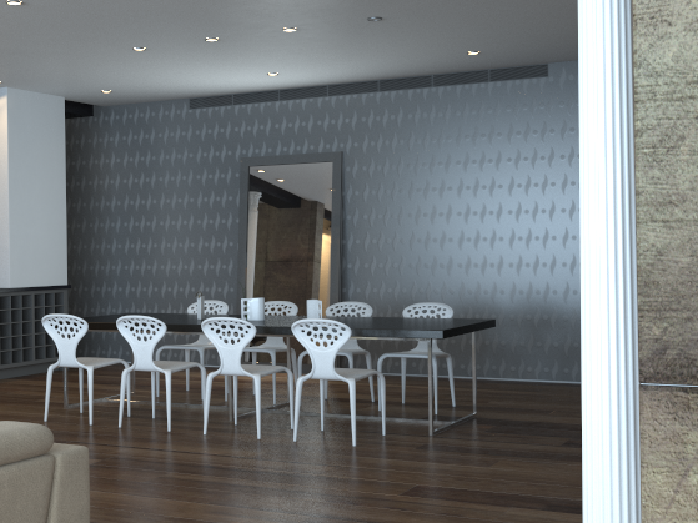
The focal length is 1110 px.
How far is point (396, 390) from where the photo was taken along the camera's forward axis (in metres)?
10.1

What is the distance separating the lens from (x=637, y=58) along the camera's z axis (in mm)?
2344

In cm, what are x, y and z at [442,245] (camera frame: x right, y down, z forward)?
(91, -16, 1107)

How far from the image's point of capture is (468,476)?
6.33m

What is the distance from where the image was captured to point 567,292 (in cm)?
1058

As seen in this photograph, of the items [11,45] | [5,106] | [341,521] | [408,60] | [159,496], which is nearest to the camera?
[341,521]

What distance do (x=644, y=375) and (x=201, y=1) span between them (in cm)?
576

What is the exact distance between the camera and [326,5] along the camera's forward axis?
25.5 ft

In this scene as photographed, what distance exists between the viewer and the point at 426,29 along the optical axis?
345 inches

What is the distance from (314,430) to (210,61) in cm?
374

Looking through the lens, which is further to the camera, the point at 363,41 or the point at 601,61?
the point at 363,41

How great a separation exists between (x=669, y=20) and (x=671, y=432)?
836 mm

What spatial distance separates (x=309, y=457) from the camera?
6878 millimetres

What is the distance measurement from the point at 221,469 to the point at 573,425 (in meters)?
2.87

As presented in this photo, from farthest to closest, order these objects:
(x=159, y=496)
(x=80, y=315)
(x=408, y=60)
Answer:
(x=80, y=315)
(x=408, y=60)
(x=159, y=496)

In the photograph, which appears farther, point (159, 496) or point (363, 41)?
point (363, 41)

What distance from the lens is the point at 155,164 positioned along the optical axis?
1244 cm

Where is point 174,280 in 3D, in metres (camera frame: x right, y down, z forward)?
(-1.97, 0.21, 12.36)

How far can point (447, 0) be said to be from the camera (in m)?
7.76

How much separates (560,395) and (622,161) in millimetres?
6812

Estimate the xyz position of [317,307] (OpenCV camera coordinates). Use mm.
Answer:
(-241, 352, 8466)

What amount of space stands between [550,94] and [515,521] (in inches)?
240

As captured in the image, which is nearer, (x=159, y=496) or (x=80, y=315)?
(x=159, y=496)
